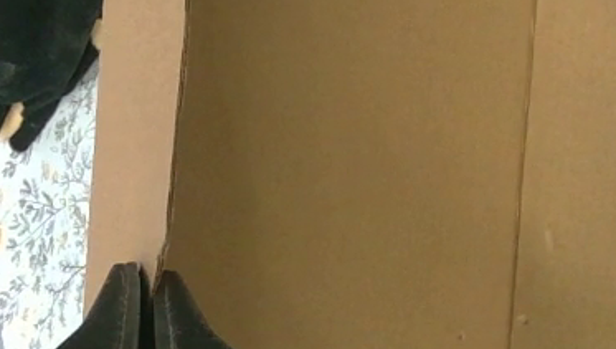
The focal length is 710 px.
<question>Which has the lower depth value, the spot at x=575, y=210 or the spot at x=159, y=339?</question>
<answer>spot at x=159, y=339</answer>
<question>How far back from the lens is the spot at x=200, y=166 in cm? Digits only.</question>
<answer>20.0</answer>
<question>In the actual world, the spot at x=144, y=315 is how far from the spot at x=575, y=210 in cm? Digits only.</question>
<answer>19.9</answer>
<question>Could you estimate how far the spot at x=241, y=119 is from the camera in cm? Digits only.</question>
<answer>21.1</answer>
